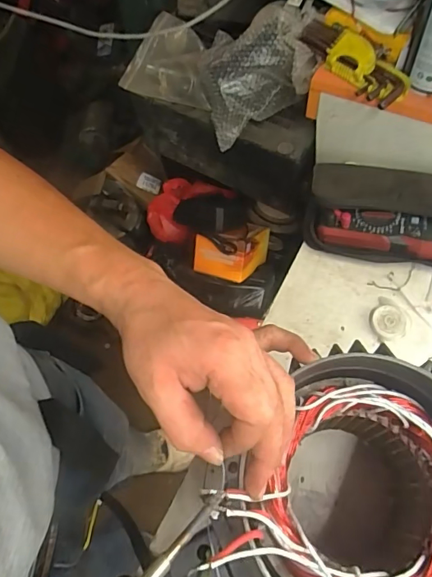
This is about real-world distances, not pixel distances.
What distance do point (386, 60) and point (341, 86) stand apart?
6.8 cm

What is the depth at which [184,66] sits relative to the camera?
2.298ft

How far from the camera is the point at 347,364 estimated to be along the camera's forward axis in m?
0.32

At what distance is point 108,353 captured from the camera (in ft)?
4.19

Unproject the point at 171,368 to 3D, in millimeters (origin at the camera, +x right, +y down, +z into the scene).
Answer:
(-26, 46, 270)

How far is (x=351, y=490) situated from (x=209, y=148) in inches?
22.16

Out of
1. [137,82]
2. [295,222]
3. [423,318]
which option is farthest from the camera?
[295,222]

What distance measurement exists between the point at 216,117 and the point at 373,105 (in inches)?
9.28

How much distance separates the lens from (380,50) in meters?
0.53

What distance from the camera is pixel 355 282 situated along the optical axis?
1.799 ft

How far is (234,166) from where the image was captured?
2.557 feet

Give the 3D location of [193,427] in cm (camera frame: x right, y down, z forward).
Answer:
(-1.2, 8.1, 26.9)

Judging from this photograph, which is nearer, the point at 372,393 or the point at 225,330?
the point at 225,330

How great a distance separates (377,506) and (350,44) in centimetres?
53.0

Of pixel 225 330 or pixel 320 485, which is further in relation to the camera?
pixel 320 485

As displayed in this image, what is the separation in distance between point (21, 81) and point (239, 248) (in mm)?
1381

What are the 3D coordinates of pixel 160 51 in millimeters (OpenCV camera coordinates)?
(-98, -421, 754)

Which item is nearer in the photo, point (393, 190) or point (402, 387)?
point (402, 387)

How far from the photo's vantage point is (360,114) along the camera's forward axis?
0.56 meters

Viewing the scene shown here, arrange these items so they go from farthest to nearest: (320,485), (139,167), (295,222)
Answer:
1. (139,167)
2. (295,222)
3. (320,485)

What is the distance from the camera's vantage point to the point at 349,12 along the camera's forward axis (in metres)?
0.53

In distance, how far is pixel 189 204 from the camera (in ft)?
2.82

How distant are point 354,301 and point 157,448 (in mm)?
798
